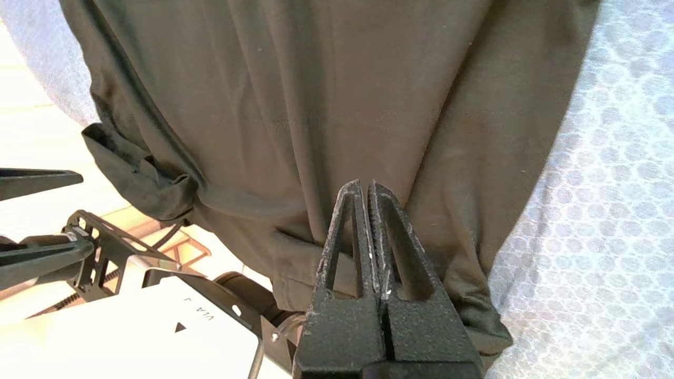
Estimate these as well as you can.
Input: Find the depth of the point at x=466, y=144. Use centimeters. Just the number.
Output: 15.3
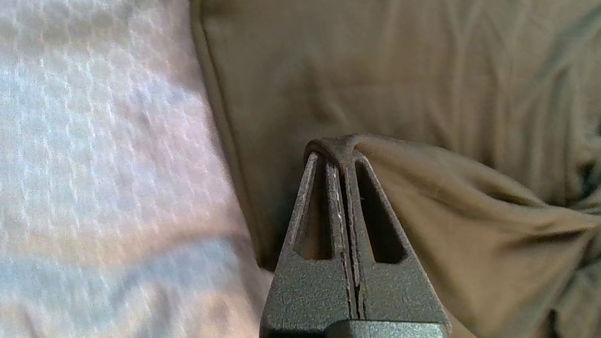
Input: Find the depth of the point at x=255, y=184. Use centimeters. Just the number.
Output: 15.0
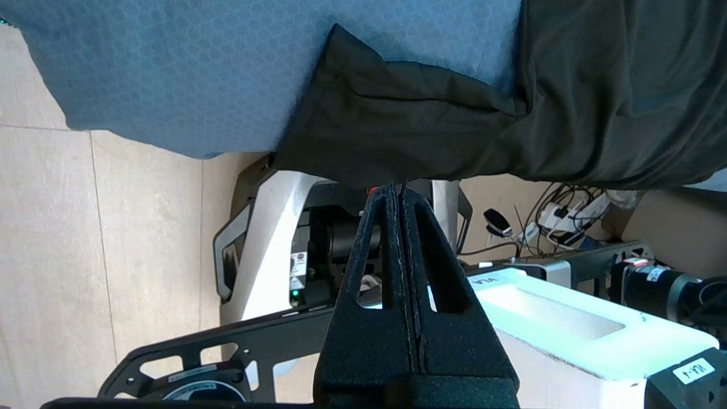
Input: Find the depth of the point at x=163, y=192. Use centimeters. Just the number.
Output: 85.3
